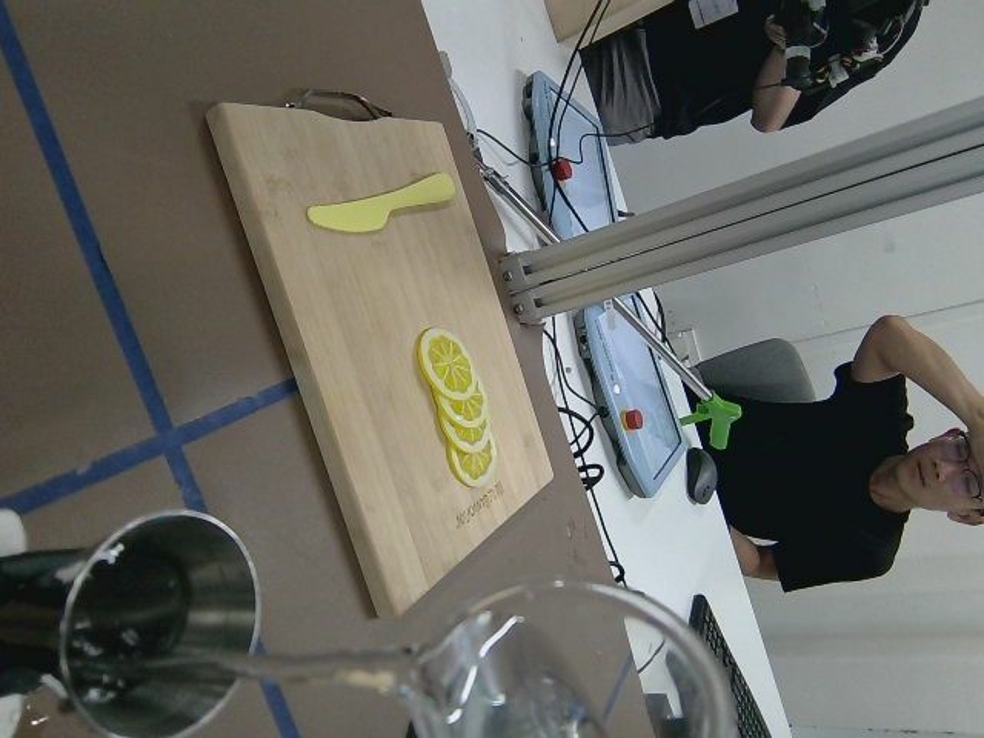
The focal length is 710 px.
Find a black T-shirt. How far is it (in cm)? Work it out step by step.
Pixel: (797, 462)
Edges: (803, 403), (836, 579)
Span in the image = √((836 − 803)² + (579 − 403)²) = 179 px
Actual span ≈ 41.0 cm
Distance = focal length × actual span ÷ span in the image = 710 × 41.0 ÷ 179 = 162.6 cm
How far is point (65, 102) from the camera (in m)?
0.355
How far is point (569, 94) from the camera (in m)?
1.113
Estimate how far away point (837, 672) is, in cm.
223.0
